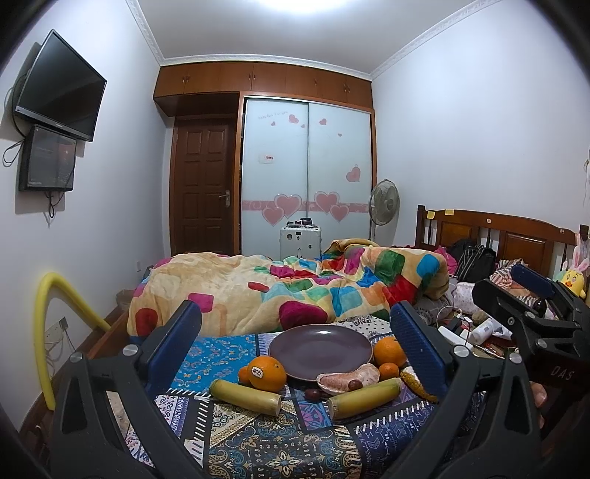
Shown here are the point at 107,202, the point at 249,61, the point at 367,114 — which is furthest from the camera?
the point at 367,114

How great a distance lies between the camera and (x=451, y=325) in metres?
0.66

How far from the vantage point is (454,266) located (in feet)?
3.72

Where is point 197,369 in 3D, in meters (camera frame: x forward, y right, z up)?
(0.331, -0.177, -0.237)

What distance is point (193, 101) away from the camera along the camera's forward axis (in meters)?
2.03

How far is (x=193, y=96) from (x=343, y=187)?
76.59 inches

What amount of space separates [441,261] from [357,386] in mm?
685

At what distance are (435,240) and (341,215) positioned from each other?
108.6 cm

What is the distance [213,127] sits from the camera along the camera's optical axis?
2.54 meters

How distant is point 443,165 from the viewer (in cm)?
143.9

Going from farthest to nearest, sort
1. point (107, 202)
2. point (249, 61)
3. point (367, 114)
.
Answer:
point (367, 114) > point (249, 61) > point (107, 202)

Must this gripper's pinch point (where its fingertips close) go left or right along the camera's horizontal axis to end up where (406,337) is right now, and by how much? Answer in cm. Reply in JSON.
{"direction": "right", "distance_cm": 5.2}

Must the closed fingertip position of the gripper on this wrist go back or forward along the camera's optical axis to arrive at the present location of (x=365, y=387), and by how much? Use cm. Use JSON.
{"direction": "forward", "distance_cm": 12.6}

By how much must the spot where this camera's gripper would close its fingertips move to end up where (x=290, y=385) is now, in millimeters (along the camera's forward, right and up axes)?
(178, -8, -203)

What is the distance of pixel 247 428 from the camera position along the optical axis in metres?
0.21

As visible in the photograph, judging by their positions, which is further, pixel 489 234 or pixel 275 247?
pixel 275 247

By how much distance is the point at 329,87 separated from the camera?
7.089 ft

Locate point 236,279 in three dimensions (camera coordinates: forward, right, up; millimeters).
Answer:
(890, -243, -170)

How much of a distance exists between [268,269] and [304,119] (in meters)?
1.80

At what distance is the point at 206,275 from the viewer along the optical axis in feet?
2.77

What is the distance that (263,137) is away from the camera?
7.072 ft

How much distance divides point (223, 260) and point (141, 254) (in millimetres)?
1434

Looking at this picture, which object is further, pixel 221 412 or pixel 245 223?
pixel 245 223

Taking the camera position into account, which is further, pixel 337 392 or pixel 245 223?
pixel 245 223

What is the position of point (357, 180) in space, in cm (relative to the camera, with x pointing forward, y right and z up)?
(240.1, 68.6, 63.0)

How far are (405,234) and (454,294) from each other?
115.0 centimetres

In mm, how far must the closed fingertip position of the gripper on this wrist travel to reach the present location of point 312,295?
686
